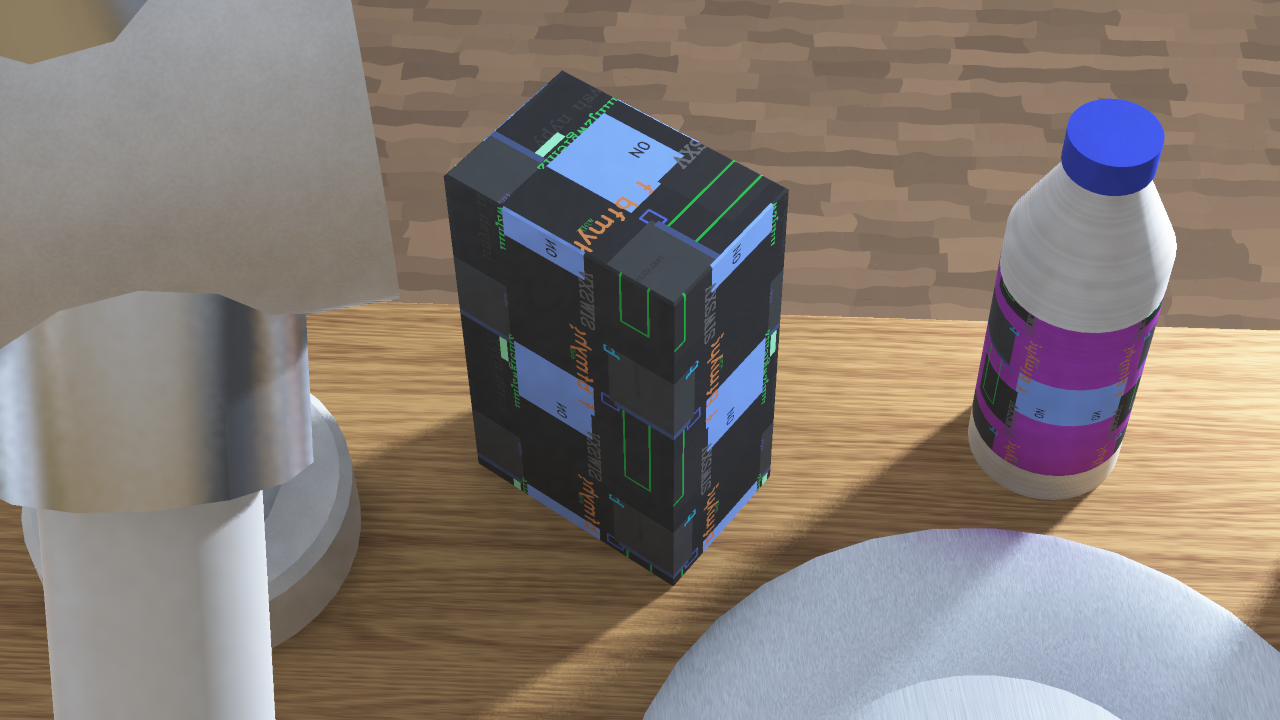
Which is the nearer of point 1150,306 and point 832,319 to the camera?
point 1150,306

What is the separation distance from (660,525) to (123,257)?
0.35 metres

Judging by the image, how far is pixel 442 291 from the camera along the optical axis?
1.91m

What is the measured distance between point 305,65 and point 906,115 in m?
1.72

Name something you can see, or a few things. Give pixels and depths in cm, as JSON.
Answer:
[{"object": "bottle", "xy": [1074, 308], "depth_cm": 66.9}]

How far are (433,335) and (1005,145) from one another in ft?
4.31

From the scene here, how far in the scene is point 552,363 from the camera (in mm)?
678

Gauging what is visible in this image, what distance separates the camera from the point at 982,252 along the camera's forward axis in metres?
1.94

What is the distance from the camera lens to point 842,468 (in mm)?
761

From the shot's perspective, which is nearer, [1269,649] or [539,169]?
[539,169]

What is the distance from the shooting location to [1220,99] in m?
2.06

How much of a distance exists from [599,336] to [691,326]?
0.04m

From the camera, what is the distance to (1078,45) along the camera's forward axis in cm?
211.3

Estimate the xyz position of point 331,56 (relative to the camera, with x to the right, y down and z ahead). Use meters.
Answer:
(-0.055, -0.054, 0.370)

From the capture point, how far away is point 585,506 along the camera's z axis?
0.73m

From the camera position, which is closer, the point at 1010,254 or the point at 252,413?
the point at 252,413

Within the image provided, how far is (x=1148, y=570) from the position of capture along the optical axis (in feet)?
2.34

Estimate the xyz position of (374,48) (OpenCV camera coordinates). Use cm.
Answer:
(-27.2, -32.0, 212.1)
